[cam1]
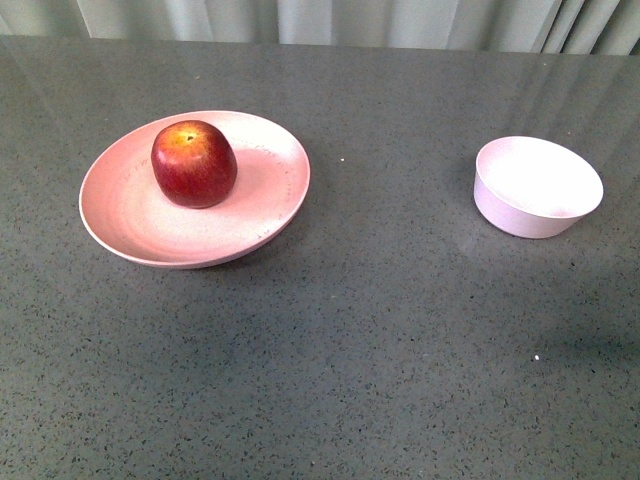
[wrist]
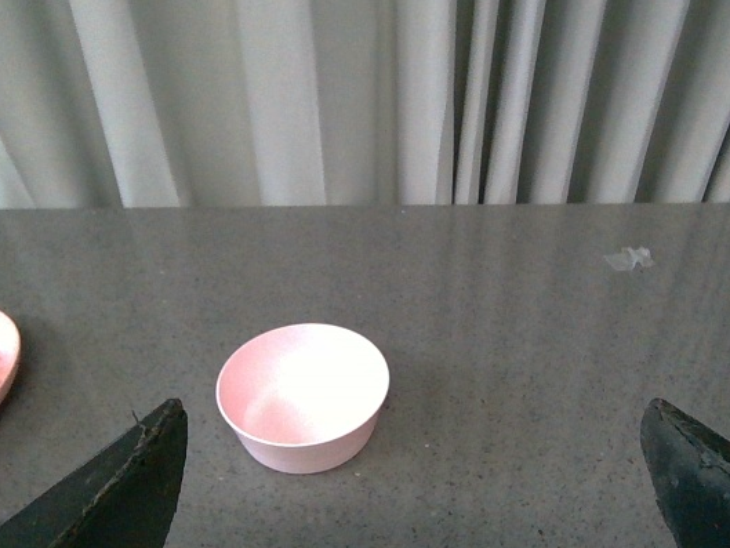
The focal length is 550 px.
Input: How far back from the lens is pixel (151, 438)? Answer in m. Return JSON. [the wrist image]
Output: {"estimate_m": 0.085}
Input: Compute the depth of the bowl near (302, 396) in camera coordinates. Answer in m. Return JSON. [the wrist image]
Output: {"estimate_m": 0.417}
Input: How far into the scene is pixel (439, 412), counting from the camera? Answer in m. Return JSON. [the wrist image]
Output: {"estimate_m": 0.408}
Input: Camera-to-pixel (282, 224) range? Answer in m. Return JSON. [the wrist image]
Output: {"estimate_m": 0.671}
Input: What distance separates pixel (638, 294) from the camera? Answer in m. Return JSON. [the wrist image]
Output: {"estimate_m": 0.536}
